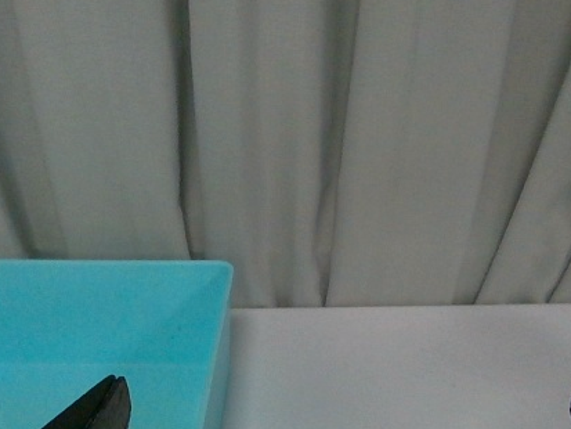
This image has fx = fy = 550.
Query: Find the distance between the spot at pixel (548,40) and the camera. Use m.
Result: Close to 0.421 meters.
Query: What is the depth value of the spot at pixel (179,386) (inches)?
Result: It's 17.1 inches away.
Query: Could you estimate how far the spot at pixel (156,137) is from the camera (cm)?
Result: 42.8 centimeters or so.
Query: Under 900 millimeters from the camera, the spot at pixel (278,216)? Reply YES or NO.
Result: YES
